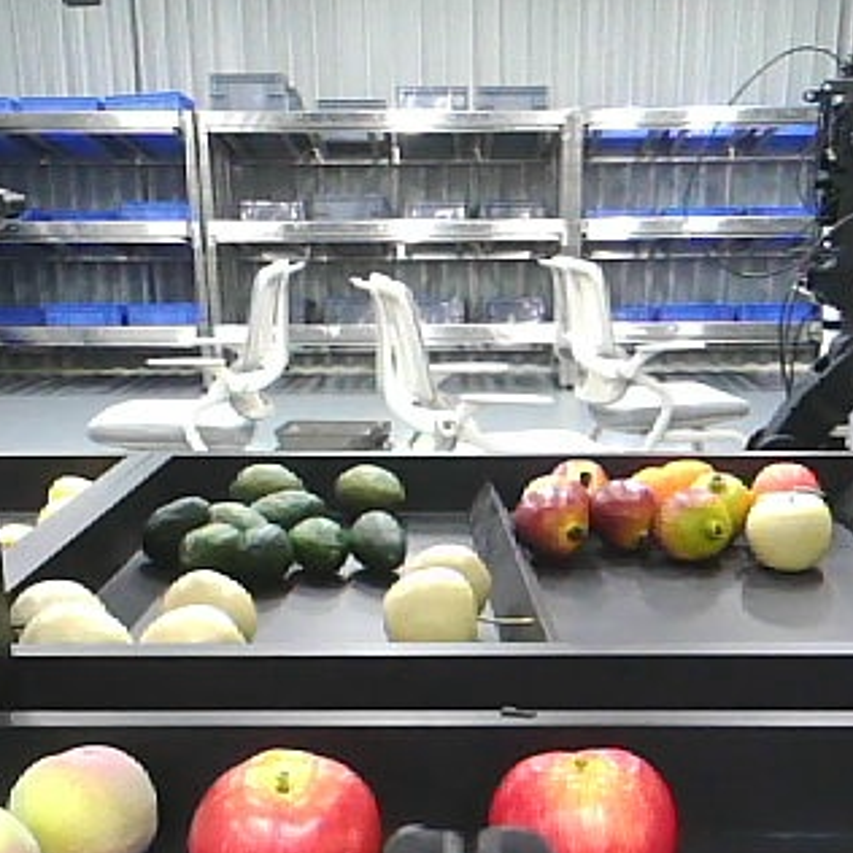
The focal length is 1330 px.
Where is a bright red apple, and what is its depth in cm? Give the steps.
Position in the image: (624, 508)
Edges: (623, 479), (623, 549)
Size in pixels = 549 - 479 = 70 px
Real size ≈ 7.4 cm
Distance = focal length · real size / size in pixels = 1330 · 7.4 / 70 = 140.6 cm
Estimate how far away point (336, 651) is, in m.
0.899
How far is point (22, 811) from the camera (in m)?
0.725
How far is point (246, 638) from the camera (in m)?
1.065
